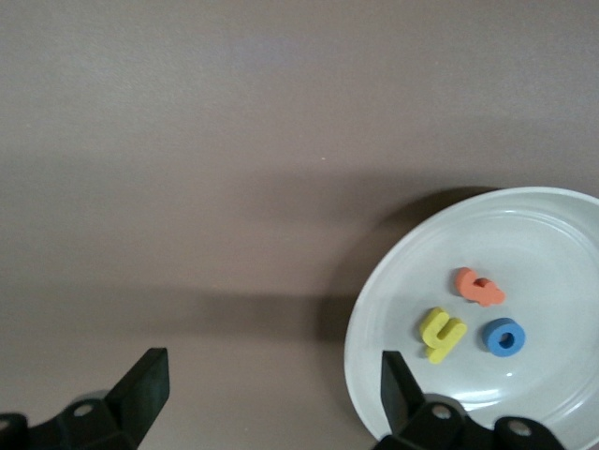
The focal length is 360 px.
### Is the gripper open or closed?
It is open.

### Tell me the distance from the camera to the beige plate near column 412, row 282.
About 8.8 in from the camera.

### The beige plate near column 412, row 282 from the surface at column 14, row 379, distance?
Straight line: 10.8 in.

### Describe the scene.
A pale round plate sits on a plain greyish-brown surface, holding three small colorful pieces: one orange, one yellow and one blue. Two black gripper fingers reach in from the bottom edge, and soft shadows fall across the surface.

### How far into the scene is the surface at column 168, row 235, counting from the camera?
The camera is 8.7 in from the surface at column 168, row 235.

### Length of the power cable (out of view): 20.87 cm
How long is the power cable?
The power cable is 20.87 cm long.

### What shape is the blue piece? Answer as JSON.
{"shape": "ring"}

